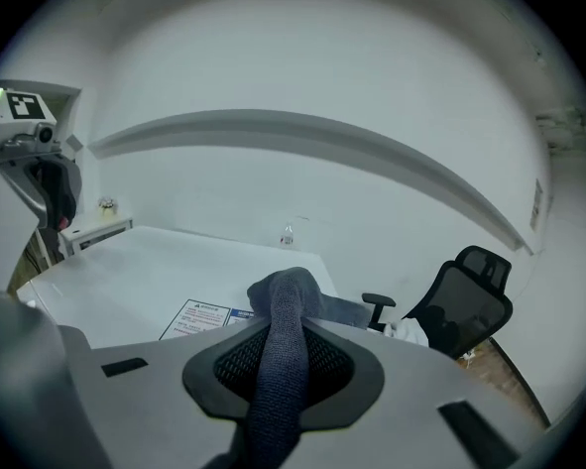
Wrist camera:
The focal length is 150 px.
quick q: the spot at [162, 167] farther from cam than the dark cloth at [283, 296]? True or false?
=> true
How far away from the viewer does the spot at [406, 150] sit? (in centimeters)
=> 63.8 centimeters
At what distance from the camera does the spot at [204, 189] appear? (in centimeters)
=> 88.2 centimeters
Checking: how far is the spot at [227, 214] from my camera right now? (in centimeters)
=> 91.5 centimeters
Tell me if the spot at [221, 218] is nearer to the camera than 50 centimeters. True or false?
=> false
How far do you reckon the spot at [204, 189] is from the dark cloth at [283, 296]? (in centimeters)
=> 102.4 centimeters
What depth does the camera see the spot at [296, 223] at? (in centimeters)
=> 89.8 centimeters
